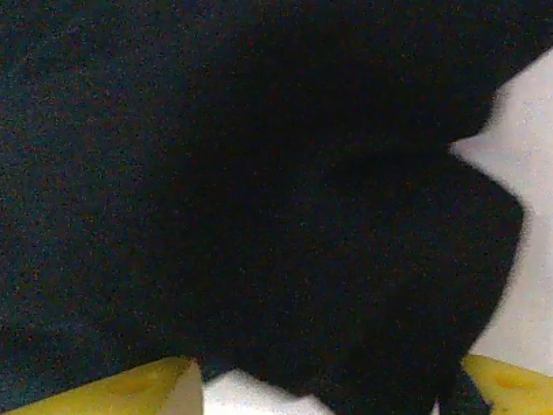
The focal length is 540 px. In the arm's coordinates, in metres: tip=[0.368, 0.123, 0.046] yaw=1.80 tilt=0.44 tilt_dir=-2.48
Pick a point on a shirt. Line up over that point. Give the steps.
Shirt: at (415, 221)
Where the gripper would land: (324, 379)
Error right in the picture ≈ 0.017 m
Error up in the picture ≈ 0.027 m
Picture right, in the arm's axes = (cos(yaw), sin(yaw)) = (cos(1.80), sin(1.80)) = (-0.227, 0.974)
Picture up, in the arm's axes = (-sin(yaw), cos(yaw)) = (-0.974, -0.227)
Move = error right * picture right + error up * picture up = 0.017 * (-0.227, 0.974) + 0.027 * (-0.974, -0.227) = (-0.030, 0.010) m
Goal = tip + move = (0.368, 0.123) + (-0.030, 0.010) = (0.338, 0.133) m
Distance to move = sqrt((-0.030)^2 + 0.010^2) = 0.032 m
Already lined up (within 0.02 m)? 0.032 >= 0.02, so no
